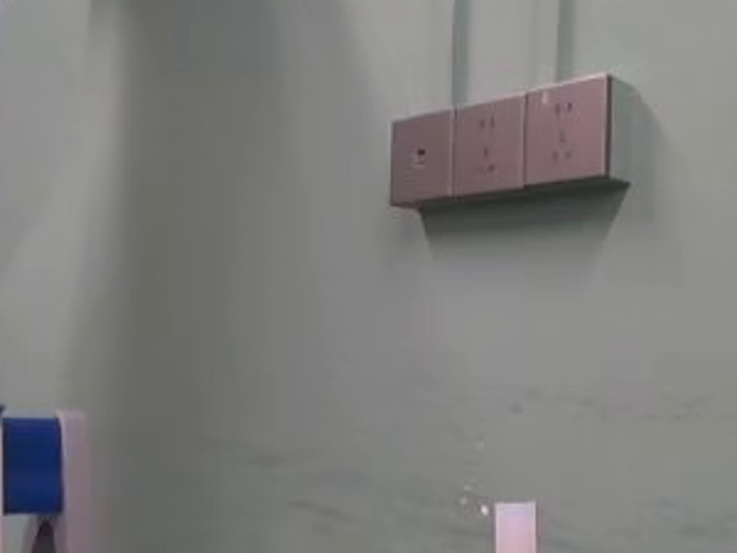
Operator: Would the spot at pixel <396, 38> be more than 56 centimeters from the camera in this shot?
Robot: Yes.
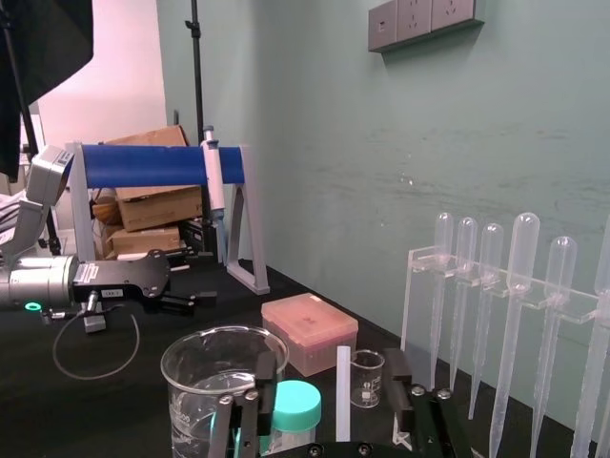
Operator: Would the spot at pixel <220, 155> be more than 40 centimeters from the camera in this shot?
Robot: Yes.
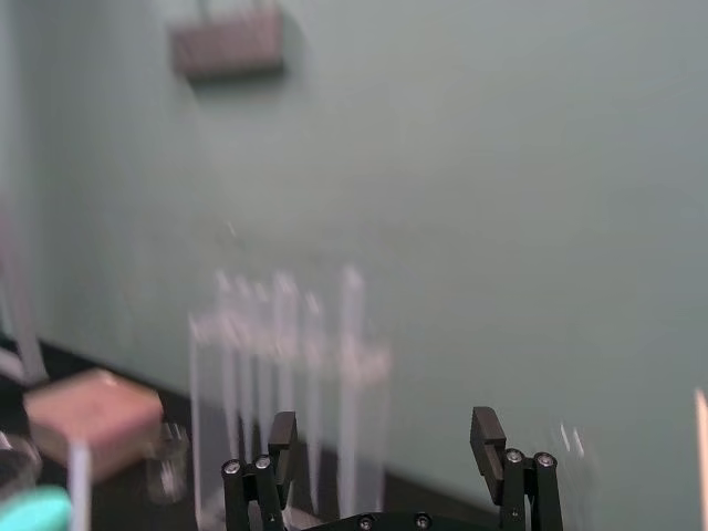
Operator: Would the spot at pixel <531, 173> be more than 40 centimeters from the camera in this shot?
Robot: Yes.
